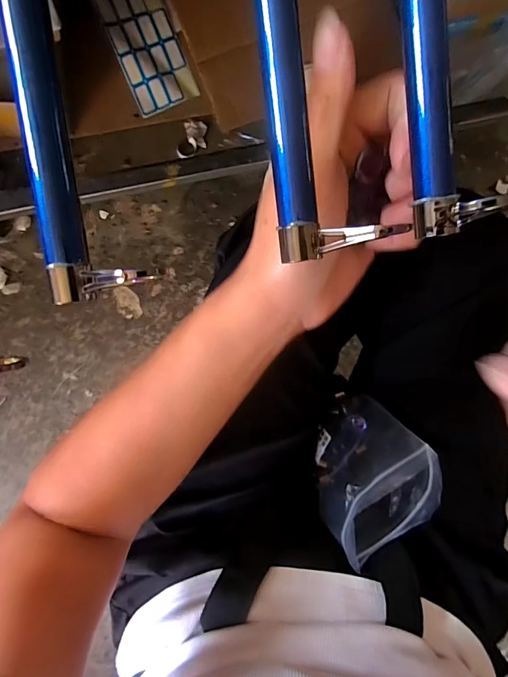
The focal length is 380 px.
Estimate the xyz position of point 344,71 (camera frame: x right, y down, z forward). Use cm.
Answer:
(3.5, -10.3, 14.5)

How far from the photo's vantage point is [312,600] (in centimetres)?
27.9

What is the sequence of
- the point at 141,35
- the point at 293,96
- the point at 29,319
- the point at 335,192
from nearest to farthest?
the point at 293,96, the point at 335,192, the point at 141,35, the point at 29,319

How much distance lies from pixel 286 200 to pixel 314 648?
0.278 metres

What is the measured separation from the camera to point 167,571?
1.042 ft

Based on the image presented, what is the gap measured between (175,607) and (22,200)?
2.201 feet

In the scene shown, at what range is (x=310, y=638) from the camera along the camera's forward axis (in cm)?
25.5

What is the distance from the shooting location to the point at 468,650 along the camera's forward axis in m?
0.309

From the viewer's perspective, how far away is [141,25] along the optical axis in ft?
2.175

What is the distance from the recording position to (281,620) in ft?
0.896

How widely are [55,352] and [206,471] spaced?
2.390ft

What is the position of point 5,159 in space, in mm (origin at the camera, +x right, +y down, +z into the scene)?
(-515, -372, 767)

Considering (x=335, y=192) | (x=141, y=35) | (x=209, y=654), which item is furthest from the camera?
(x=141, y=35)

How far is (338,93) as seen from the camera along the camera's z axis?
5.79 inches

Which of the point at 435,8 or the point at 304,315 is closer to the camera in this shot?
the point at 435,8

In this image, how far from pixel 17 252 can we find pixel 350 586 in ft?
2.966

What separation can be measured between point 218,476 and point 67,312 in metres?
0.696

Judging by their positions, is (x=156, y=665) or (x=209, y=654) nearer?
(x=209, y=654)

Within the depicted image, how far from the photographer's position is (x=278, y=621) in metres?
0.272

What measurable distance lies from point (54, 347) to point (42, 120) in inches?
35.84

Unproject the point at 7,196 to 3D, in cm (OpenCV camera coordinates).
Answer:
(-43.0, -24.7, 64.5)

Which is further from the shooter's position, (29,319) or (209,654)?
(29,319)

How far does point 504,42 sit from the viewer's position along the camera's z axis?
2.379 ft
